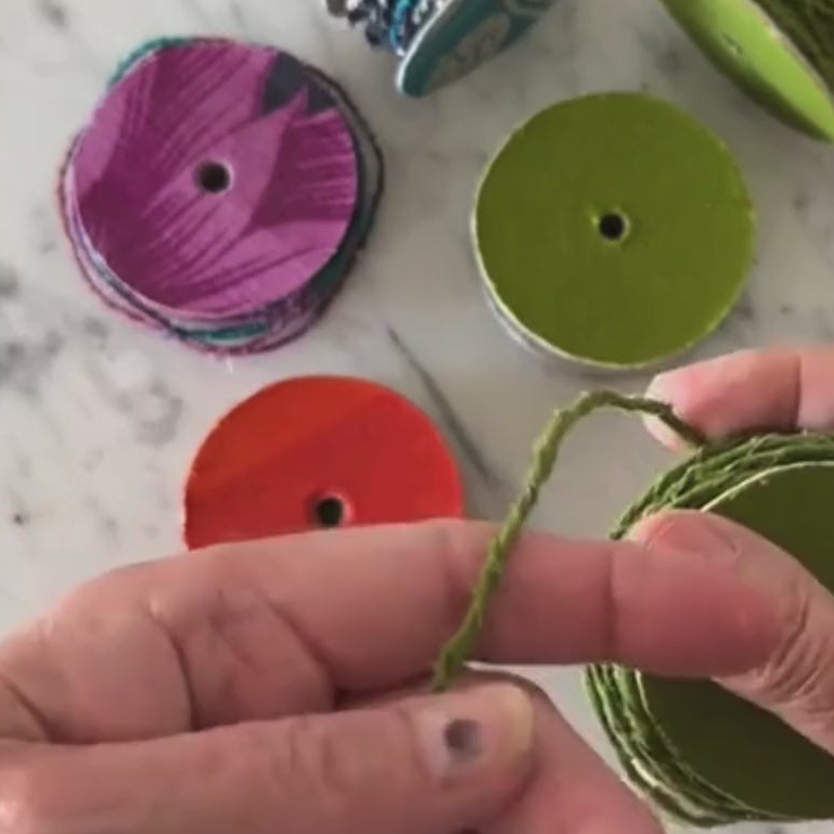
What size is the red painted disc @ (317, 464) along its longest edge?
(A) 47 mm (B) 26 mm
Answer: A
